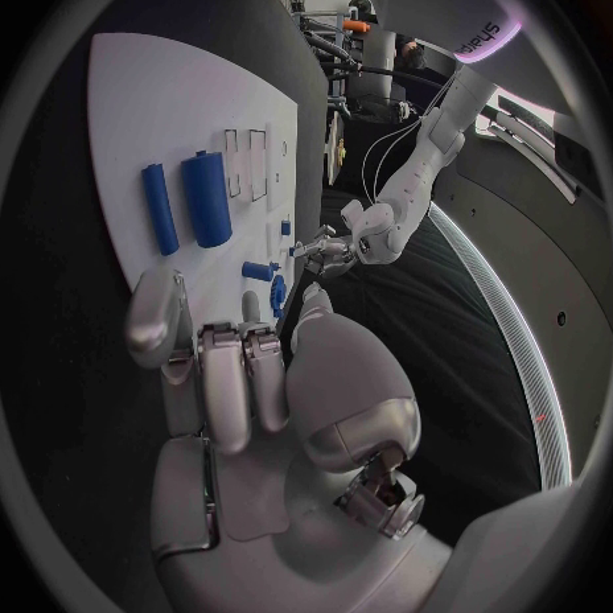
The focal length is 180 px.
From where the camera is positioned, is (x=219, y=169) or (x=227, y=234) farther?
(x=227, y=234)

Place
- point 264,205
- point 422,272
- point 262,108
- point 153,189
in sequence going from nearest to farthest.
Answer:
point 153,189
point 262,108
point 264,205
point 422,272

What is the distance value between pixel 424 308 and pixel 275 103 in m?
1.664

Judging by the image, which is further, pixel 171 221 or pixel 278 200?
pixel 278 200

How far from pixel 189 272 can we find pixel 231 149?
0.107m

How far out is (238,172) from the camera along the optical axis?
0.536 feet

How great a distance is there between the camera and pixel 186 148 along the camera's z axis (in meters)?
0.102

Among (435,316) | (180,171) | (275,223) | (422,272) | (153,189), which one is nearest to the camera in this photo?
(153,189)

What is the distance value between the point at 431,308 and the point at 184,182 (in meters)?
1.807

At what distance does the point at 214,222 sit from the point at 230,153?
7.2cm

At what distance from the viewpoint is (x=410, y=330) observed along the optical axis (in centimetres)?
122.8

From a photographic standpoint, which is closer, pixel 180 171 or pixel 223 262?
pixel 180 171

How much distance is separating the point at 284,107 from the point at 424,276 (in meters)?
2.059

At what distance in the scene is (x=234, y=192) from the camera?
0.545 ft

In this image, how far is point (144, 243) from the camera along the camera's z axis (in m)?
0.090

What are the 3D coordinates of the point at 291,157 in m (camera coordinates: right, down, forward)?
(-0.030, -0.248, 0.322)

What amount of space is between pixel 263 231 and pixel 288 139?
0.164m

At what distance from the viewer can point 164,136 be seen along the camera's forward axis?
79 mm

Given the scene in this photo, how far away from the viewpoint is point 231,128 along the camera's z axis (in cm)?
14.2

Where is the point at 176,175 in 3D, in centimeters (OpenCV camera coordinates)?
(-10.0, -8.2, 10.1)

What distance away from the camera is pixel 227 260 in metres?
0.197

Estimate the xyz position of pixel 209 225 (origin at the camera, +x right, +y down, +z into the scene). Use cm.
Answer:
(-7.7, -5.2, 12.4)

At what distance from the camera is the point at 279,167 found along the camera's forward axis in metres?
0.276
